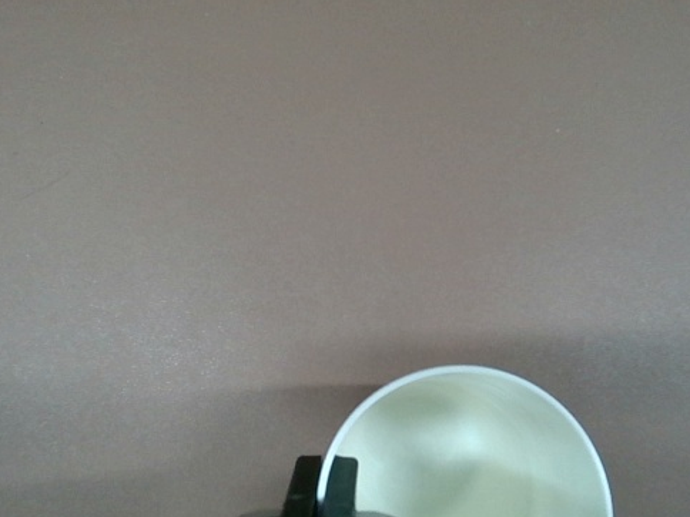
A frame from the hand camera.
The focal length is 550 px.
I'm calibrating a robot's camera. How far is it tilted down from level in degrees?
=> 80 deg
